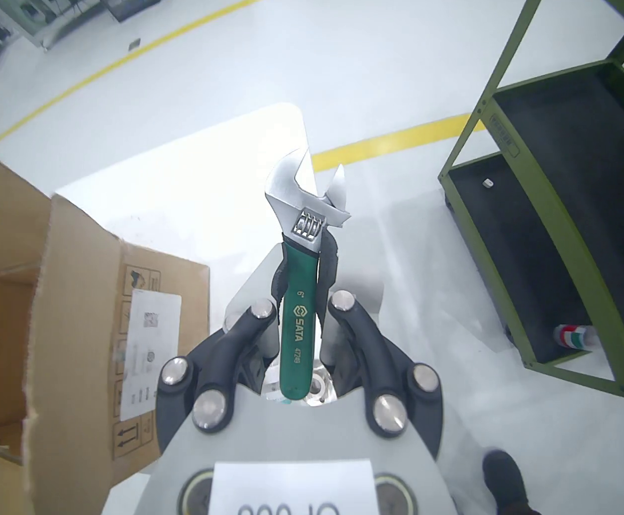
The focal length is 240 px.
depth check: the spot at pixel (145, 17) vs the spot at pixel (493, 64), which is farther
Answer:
the spot at pixel (145, 17)
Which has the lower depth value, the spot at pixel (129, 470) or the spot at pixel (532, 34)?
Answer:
the spot at pixel (129, 470)
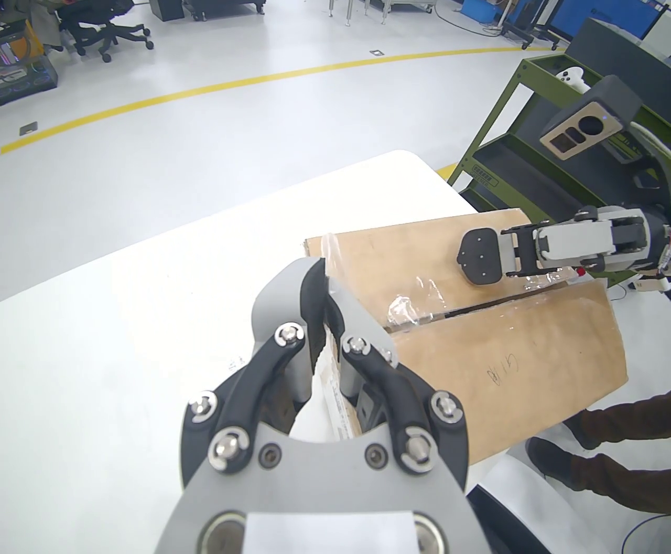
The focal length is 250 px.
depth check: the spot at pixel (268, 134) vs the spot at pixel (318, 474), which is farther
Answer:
the spot at pixel (268, 134)
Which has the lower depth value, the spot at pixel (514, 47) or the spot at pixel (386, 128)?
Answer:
the spot at pixel (386, 128)
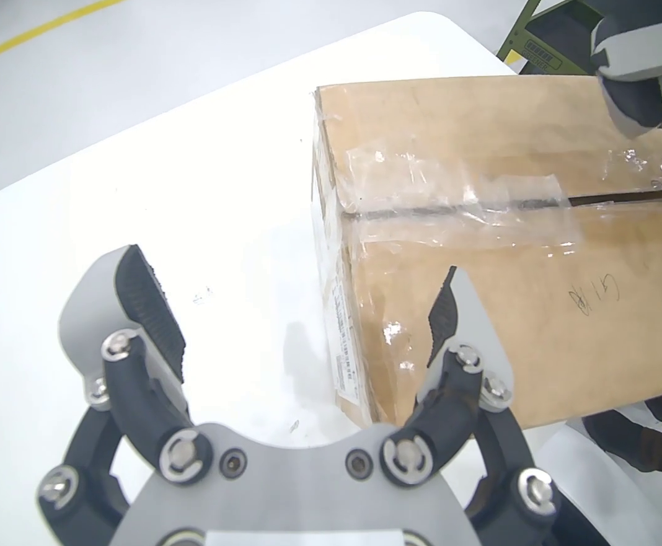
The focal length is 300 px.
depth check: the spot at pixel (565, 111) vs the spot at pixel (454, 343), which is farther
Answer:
the spot at pixel (565, 111)
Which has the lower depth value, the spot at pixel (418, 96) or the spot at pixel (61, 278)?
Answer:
the spot at pixel (418, 96)
